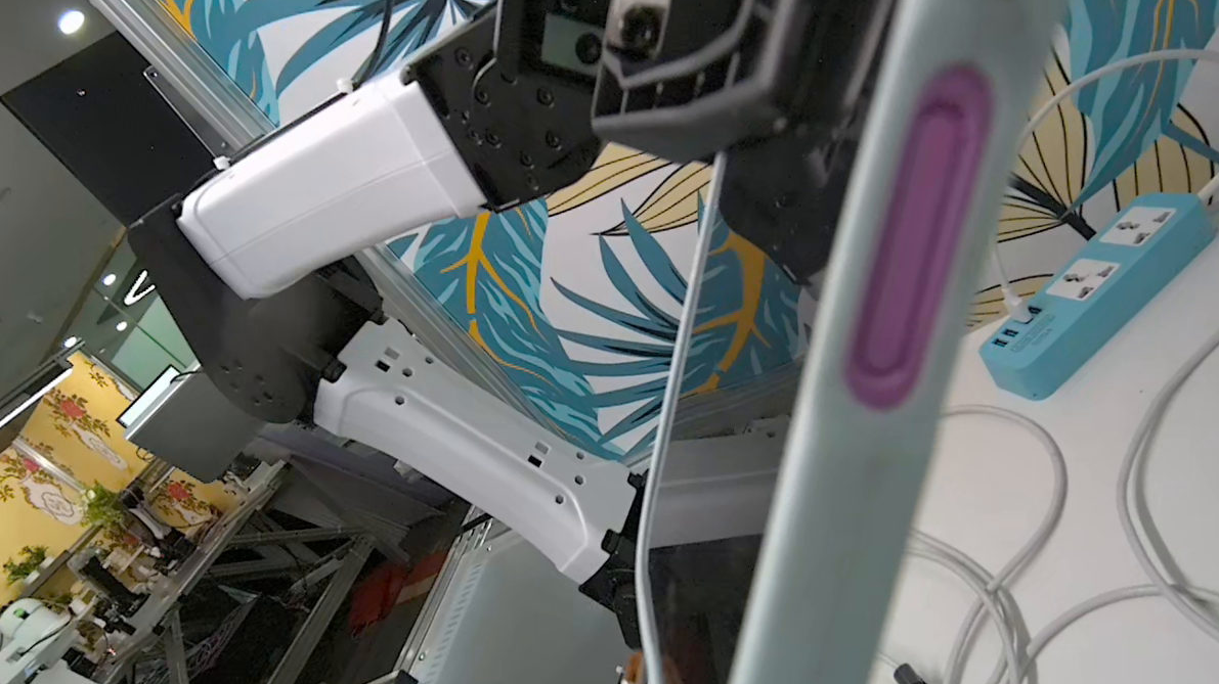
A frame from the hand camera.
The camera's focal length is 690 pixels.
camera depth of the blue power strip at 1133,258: 46 centimetres
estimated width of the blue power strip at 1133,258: 5 centimetres
